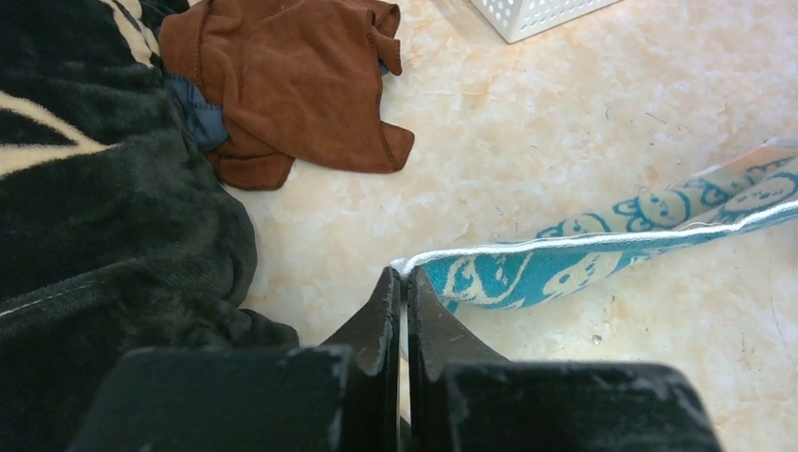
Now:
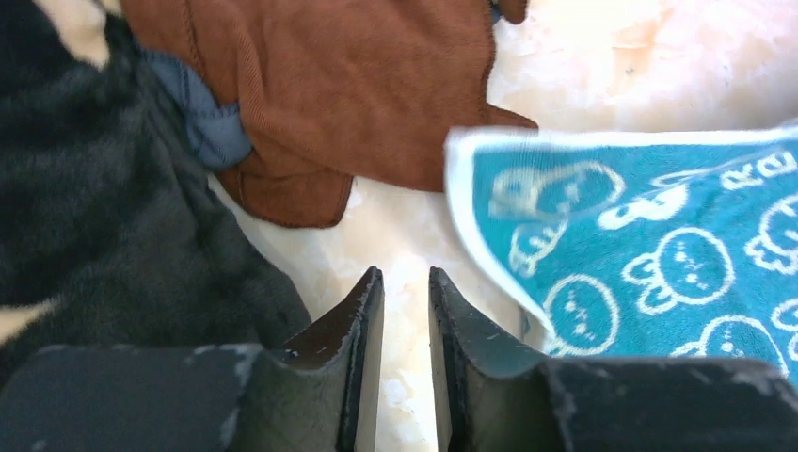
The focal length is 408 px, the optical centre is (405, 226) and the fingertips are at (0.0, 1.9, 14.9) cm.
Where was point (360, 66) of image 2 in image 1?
[298, 88]
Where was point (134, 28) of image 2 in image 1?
[164, 62]
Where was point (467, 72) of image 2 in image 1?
[365, 97]
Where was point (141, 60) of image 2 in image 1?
[167, 78]
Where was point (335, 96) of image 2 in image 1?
[282, 104]
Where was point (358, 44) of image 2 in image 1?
[297, 77]
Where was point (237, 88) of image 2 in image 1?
[223, 99]
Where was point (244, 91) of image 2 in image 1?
[226, 100]
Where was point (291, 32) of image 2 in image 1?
[258, 70]
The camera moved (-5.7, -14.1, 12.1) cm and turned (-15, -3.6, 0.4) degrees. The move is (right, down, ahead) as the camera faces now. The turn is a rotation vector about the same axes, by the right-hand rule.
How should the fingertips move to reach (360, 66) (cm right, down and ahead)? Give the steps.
In image 1: (298, 88)
Lens distortion: small
With the camera's turn undone = (298, 88) rotated by (15, 3.6, -0.4) degrees = (311, -42)
Disparity in y = -42 - 66 = -108 px
Pixels from centre = -42 - 226 = -268 px
Depth = (focal length * move down - pixels from centre * move ahead) / disparity = (408 * (-14.1) - (-268) * 12.1) / (-108) = (-5752.8 - (-3242.8)) / (-108) = -2510 / (-108) = 23.2 cm
Right of the camera = (x - centre x) * depth / focal length = (360 - 405) * 23.2 / 408 = -2.6 cm
Down from the camera = (y - centre y) * depth / focal length = (66 - 226) * 23.2 / 408 = -9.1 cm
Offset = (right, down, depth) - fingertips = (-2.6, -9.1, 23.2) - (0.0, 1.9, 14.9) = (-2.6, -11.0, 8.3) cm
Between the fingers? no
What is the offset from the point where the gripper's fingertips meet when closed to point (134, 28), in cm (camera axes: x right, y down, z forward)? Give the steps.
In image 1: (164, 62)
Lens distortion: small
With the camera's turn undone = (164, 62) rotated by (15, 3.6, -0.4) degrees = (162, -69)
Disparity in y = -69 - 28 = -97 px
Pixels from centre = -69 - 226 = -295 px
Depth = (focal length * move down - pixels from centre * move ahead) / disparity = (408 * (-14.1) - (-295) * 12.1) / (-97) = (-5752.8 - (-3569.5)) / (-97) = -2183.3 / (-97) = 22.5 cm
Right of the camera ~ -15.2 cm
Down from the camera ~ -11.0 cm
Offset = (right, down, depth) - fingertips = (-15.2, -11.0, 22.5) - (0.0, 1.9, 14.9) = (-15.2, -12.9, 7.6) cm
Between the fingers? no
